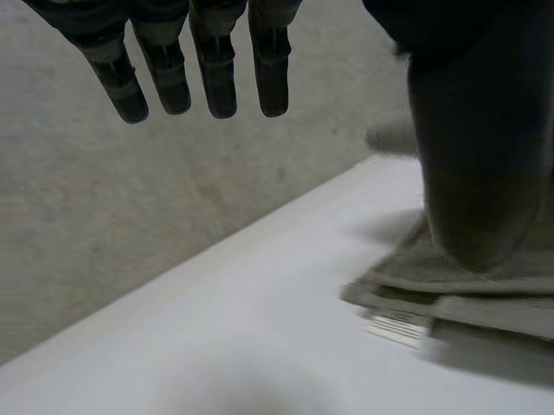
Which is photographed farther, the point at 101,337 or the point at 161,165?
the point at 161,165

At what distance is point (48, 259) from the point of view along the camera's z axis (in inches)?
22.37

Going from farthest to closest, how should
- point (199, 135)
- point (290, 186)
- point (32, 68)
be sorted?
point (290, 186)
point (199, 135)
point (32, 68)

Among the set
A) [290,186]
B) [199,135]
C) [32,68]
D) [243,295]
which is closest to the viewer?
[243,295]

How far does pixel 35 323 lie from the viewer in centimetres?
55.9

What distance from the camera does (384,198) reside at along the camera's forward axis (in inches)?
22.67

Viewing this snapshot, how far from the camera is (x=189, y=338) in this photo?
39.4cm

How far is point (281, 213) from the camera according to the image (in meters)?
0.744

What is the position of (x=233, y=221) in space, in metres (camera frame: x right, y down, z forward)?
(-0.097, 0.025, 0.743)

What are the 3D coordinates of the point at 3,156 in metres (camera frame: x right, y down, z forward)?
(-0.437, -0.087, 0.537)

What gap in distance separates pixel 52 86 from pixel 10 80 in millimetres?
55

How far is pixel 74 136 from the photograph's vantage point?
587 mm

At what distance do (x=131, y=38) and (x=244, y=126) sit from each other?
27.3 centimetres

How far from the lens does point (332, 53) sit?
2.900ft

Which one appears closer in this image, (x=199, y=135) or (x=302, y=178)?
(x=199, y=135)

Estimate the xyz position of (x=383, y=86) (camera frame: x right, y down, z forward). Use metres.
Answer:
(0.307, -0.361, 0.981)

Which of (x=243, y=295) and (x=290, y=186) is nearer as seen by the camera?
(x=243, y=295)

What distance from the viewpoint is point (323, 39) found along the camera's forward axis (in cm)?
86.7

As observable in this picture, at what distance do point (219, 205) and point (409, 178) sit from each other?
383 millimetres

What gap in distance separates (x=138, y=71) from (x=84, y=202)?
267 millimetres

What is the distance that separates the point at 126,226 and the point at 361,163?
599 mm

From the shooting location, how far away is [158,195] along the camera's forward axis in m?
0.661

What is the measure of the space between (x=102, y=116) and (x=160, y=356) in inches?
17.57
